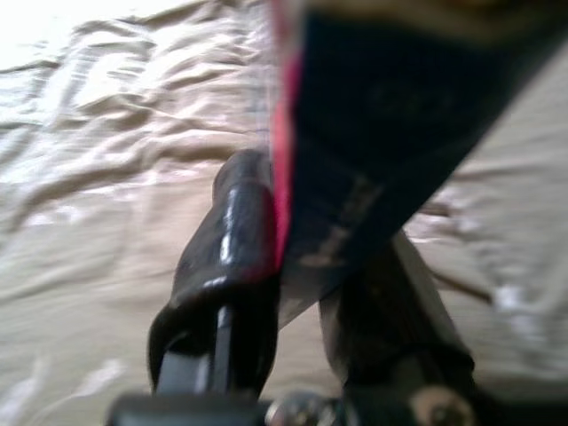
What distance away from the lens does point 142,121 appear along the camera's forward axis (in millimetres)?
410

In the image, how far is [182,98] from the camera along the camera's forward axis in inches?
16.82

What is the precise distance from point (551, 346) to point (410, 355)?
0.574 ft

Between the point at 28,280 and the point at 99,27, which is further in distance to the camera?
the point at 99,27

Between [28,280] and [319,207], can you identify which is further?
[28,280]

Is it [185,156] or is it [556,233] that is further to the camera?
[185,156]

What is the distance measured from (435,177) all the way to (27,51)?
66.5 centimetres

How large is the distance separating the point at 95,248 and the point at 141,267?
5.3 centimetres

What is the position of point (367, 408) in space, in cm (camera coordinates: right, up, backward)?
(1.4, -3.3, -5.8)

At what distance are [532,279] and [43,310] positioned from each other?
0.353m

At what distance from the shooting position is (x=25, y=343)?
273 mm

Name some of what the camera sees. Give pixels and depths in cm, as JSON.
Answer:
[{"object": "book", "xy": [355, 177], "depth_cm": 5.4}]

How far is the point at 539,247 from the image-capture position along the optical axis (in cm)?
20.1

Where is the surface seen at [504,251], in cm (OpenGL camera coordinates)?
(14.0, -2.7, -22.0)

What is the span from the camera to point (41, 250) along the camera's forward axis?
1.057 ft

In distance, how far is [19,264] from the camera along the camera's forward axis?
316 millimetres

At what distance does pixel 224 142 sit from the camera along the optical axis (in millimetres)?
373

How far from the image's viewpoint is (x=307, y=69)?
4.3cm
